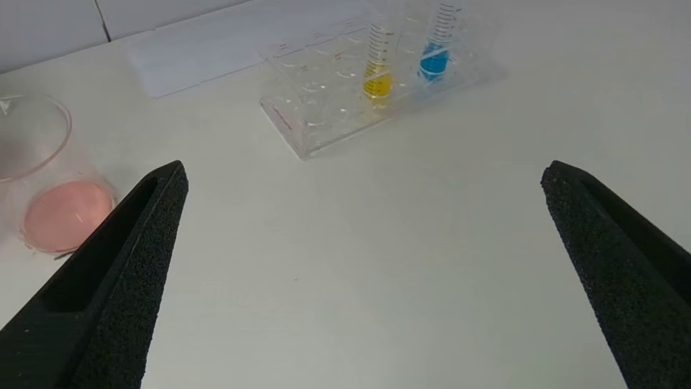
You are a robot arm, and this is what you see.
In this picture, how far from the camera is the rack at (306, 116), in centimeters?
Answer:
approximately 46.3cm
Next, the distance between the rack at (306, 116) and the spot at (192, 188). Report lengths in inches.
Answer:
approximately 5.4in
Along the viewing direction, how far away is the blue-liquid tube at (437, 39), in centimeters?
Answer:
approximately 44.1cm
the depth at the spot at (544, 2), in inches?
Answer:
approximately 24.9in
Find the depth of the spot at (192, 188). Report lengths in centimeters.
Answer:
approximately 40.7cm
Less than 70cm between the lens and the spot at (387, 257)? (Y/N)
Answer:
Y
